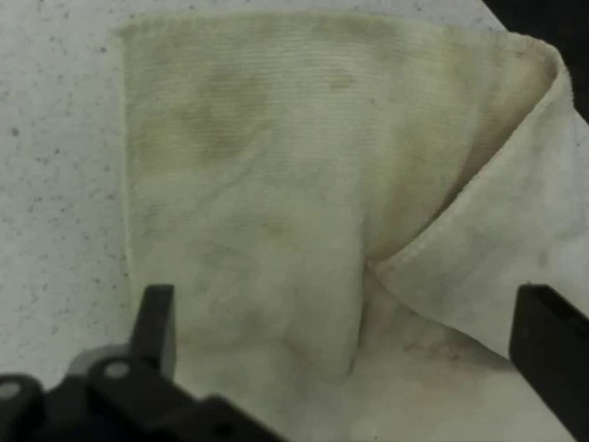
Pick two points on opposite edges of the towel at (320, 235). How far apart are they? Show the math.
Physical size ≈ 19.5 cm
Opposite edges: (127, 231), (580, 241)
Size in the image = √((580 - 127)² + (241 - 231)²) = 453 px
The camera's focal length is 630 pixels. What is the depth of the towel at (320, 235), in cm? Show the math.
Depth = focal length × physical size / size in the image = 630 × 19.5 / 453 = 27.1 cm
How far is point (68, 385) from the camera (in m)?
0.121
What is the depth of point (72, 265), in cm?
25.9
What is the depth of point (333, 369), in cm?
28.6
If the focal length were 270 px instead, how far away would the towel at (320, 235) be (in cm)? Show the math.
Depth = focal length × physical size / size in the image = 270 × 19.5 / 453 = 11.6 cm
